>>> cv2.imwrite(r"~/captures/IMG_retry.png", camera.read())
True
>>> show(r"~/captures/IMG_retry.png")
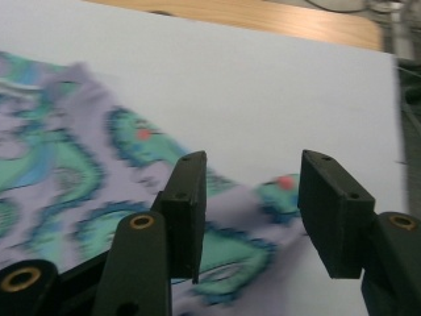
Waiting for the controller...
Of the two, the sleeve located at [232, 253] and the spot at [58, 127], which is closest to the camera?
the sleeve located at [232, 253]

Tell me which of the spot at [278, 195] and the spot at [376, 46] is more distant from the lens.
the spot at [376, 46]

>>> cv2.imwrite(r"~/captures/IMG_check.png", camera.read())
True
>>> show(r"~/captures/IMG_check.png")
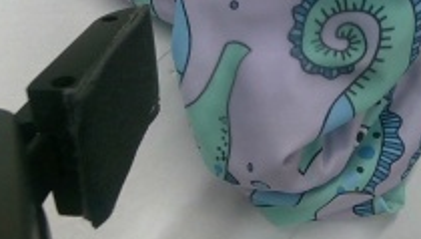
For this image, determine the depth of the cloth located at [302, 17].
12.9 centimeters

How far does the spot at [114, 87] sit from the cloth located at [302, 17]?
6.6 centimeters

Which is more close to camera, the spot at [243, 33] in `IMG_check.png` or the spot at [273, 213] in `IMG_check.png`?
the spot at [243, 33] in `IMG_check.png`

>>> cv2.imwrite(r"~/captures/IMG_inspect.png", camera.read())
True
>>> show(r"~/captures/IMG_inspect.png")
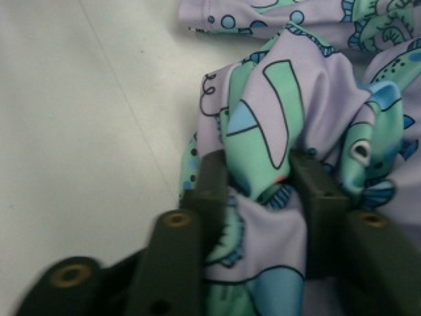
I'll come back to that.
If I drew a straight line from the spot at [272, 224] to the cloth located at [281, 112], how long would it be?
3.0 centimeters

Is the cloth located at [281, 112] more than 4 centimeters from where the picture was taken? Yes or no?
yes

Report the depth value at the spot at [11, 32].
13.6 centimeters

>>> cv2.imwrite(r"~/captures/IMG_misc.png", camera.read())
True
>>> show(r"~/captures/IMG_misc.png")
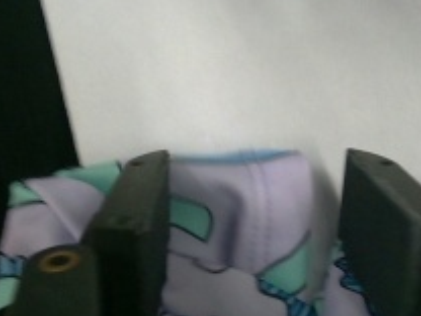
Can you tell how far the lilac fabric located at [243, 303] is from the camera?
8.8 centimeters

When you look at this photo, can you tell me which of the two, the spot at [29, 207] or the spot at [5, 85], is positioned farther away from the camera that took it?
the spot at [5, 85]

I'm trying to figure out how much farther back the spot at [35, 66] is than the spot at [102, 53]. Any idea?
8.6 centimeters

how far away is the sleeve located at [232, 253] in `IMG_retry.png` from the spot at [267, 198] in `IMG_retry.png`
4.0 centimeters

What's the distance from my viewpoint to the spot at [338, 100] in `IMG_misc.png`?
12.5 centimeters

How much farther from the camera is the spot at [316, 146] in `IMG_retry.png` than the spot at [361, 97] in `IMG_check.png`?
6.7 centimeters

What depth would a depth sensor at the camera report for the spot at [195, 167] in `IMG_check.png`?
18.3 centimeters

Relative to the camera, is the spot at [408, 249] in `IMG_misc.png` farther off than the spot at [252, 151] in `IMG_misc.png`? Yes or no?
no

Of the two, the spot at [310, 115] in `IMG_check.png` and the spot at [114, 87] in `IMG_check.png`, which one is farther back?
the spot at [310, 115] in `IMG_check.png`

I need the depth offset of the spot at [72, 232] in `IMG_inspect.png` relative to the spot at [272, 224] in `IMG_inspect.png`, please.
4.3 centimeters

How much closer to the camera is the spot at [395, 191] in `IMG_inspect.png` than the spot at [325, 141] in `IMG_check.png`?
7.8 centimeters

